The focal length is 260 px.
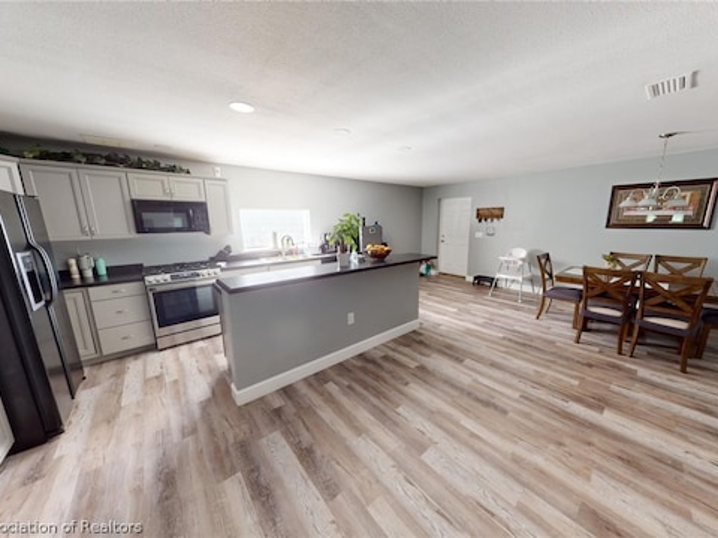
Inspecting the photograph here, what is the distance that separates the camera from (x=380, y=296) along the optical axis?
2904 mm

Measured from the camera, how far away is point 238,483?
1472 millimetres

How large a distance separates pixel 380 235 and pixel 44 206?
4625 mm

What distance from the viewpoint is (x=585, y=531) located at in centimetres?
116

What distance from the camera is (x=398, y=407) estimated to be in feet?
6.55

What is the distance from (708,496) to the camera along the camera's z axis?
4.14 feet

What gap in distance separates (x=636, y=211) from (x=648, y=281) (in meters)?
2.10

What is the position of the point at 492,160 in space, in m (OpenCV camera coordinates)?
(1.92, -1.53, 3.62)

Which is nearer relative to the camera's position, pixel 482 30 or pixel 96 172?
pixel 482 30

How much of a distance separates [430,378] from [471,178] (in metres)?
4.30

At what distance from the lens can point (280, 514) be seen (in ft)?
4.29

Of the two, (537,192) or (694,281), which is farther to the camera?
(537,192)

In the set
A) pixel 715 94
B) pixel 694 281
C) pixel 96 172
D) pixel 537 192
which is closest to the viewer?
pixel 715 94

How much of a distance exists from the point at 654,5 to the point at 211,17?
182 cm

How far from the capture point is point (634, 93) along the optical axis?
1687 mm

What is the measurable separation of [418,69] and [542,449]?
95.4 inches

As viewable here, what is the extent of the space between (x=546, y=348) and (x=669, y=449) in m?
1.26

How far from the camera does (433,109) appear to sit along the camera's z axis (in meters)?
2.00

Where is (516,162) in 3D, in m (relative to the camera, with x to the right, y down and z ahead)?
(2.34, -1.56, 3.73)

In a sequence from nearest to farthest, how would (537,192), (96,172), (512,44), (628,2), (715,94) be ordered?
(628,2) < (512,44) < (715,94) < (96,172) < (537,192)

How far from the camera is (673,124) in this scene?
2.22 metres

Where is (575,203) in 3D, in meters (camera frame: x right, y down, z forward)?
(3.64, -1.08, 4.20)

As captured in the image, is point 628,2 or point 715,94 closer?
point 628,2
